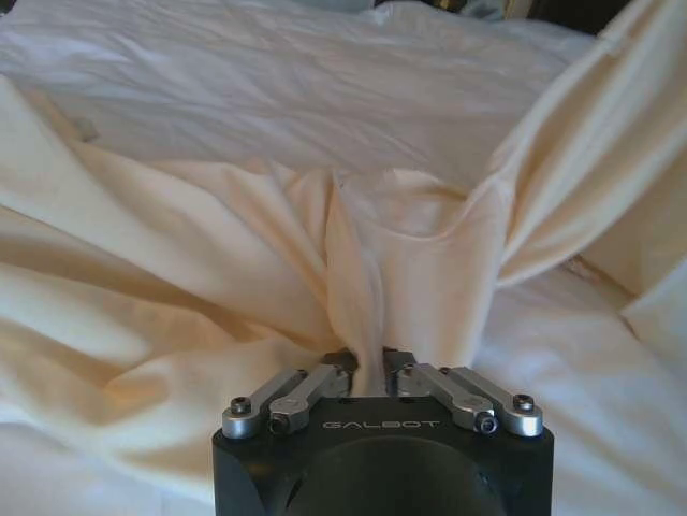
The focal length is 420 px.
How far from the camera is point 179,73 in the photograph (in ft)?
1.890

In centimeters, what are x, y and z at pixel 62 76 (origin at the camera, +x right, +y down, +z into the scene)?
(-33.5, -22.1, 49.6)

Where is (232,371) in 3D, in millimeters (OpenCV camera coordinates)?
(-57, 54, 212)

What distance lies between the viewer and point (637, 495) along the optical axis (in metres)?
0.229

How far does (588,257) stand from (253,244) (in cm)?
29.9

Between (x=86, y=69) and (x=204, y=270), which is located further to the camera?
(x=86, y=69)

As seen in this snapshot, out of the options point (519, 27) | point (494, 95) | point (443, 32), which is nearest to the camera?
point (494, 95)

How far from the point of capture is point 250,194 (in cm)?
29.7

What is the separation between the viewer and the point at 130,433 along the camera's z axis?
7.21 inches

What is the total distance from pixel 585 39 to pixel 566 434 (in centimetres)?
194.0

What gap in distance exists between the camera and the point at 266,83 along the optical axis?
613 mm

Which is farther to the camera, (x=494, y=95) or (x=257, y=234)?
(x=494, y=95)

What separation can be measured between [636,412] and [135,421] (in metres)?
0.296

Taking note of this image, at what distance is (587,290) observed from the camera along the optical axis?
0.358 m

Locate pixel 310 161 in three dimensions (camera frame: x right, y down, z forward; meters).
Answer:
(-0.036, -0.105, 0.437)

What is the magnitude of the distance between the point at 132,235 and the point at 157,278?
29 millimetres

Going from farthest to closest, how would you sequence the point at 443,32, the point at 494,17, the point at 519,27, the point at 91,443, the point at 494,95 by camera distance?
the point at 494,17 → the point at 519,27 → the point at 443,32 → the point at 494,95 → the point at 91,443

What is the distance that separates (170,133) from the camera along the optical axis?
42.0cm

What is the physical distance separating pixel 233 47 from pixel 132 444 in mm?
670

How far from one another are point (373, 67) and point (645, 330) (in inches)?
26.90

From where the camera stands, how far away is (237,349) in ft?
0.739

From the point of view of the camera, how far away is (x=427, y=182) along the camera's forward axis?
405 millimetres

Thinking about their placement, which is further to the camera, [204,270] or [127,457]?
[204,270]
